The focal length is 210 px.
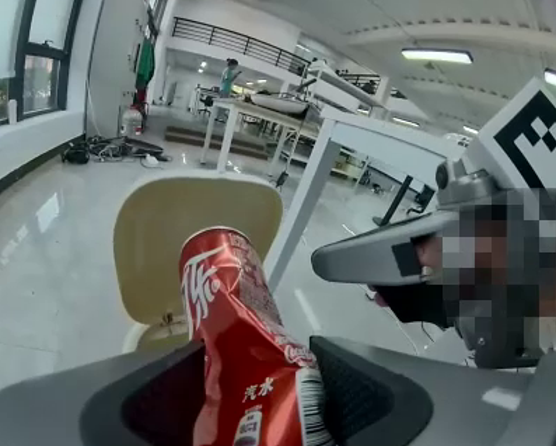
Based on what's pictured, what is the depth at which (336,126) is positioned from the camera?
0.489m

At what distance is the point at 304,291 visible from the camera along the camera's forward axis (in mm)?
1045

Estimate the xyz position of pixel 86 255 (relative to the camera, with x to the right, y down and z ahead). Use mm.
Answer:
(-826, 130, 698)

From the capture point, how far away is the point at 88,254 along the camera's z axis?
2.333 ft

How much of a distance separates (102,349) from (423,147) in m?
0.917

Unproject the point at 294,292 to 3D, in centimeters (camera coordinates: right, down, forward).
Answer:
(8.7, 34.1, 101.4)

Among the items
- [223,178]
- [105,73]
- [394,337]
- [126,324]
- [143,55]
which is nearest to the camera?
[223,178]

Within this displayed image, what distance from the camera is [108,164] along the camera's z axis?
155.0cm

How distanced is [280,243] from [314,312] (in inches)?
18.78

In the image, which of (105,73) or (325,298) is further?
(105,73)

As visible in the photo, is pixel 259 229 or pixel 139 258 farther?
pixel 259 229

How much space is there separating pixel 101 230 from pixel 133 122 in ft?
6.204

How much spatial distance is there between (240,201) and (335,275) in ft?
0.380

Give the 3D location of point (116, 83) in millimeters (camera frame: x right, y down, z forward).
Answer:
(-1752, -1630, 1778)

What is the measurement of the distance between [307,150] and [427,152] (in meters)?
4.493

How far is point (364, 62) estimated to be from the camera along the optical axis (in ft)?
12.896

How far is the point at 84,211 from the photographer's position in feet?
3.066

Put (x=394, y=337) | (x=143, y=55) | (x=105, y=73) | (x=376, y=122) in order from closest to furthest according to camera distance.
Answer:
(x=376, y=122)
(x=394, y=337)
(x=105, y=73)
(x=143, y=55)

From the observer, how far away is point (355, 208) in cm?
286.3

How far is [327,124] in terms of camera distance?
520 millimetres

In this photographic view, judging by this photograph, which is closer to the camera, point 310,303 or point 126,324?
point 126,324

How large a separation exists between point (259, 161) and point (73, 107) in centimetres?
269.3

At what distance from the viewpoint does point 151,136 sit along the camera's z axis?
9.198 ft
